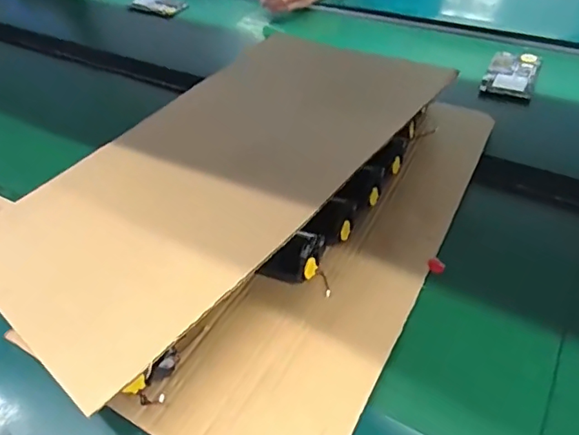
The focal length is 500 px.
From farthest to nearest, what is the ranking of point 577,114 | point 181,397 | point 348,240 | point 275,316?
point 577,114, point 348,240, point 275,316, point 181,397

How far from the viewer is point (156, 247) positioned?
57.0 cm

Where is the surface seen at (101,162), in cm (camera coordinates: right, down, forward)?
(-21.8, -6.4, 57.2)

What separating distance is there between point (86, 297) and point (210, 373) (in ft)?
0.629

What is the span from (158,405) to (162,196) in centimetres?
25.7

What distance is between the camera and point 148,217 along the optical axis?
1.887 ft

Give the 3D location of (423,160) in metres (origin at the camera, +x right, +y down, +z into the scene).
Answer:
(0.155, -0.066, 0.584)

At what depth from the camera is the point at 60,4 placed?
125.7 centimetres

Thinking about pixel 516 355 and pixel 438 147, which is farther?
pixel 438 147

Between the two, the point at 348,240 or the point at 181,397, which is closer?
the point at 181,397

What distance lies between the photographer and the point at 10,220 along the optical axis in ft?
1.722

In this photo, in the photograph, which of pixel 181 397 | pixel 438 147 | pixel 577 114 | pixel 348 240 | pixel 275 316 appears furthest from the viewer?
pixel 577 114

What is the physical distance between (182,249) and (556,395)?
386 millimetres

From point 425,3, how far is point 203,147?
633 mm

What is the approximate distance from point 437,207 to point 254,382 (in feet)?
0.882

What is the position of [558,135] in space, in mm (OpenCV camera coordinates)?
(352, -108, 664)

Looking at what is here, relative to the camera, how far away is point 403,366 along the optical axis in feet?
1.374

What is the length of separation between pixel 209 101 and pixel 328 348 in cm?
34.0

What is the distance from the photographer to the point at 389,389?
404 millimetres

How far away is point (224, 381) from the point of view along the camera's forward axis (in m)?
0.411

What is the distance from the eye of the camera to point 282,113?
61.5cm

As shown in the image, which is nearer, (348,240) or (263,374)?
(263,374)

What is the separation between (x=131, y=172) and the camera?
57.9 centimetres
